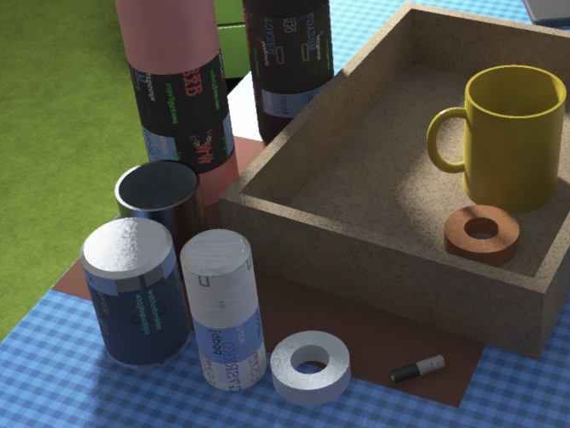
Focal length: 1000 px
Between the mug at (x=505, y=144) and the can at (x=136, y=292), which is nearer the lens? Format: JSON -> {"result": "can"}
Between the point at (x=399, y=125) and the point at (x=133, y=365), which is nearer the lens? Format: JSON -> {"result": "point at (x=133, y=365)"}
Between the point at (x=284, y=310) and the point at (x=228, y=319), which is nearer the lens? Format: JSON -> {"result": "point at (x=228, y=319)"}
Between the point at (x=380, y=356) and the point at (x=237, y=75), which is nearer the lens? Format: JSON -> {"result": "point at (x=380, y=356)"}
Give me the range from the camera to the point at (x=505, y=334). (Unit: inches) Format: JSON -> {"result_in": 32.0}
what is distance between the can at (x=136, y=292) and the mug at (x=505, y=144)
(Unit: inches) Format: JSON -> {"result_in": 14.2}
What is the true 3D distance from the point at (x=284, y=310) to the point at (x=237, y=75)? (Unit: inches) Format: JSON -> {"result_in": 58.2}
